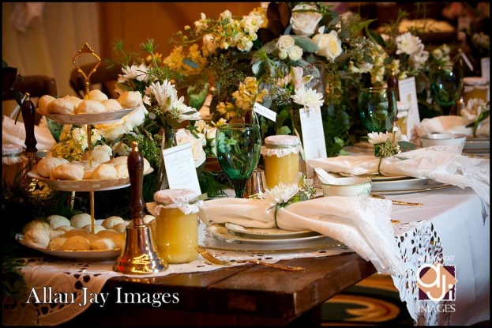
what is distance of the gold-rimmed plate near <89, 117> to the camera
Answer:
2.14 meters
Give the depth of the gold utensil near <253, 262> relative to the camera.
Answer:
2.08 meters
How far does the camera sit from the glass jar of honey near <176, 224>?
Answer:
2.09 meters
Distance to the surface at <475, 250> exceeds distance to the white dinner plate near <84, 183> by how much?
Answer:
0.52 meters
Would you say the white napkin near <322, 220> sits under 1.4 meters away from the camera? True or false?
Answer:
false
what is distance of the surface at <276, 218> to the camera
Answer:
2.23 meters
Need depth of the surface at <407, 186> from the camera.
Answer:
2.66 meters
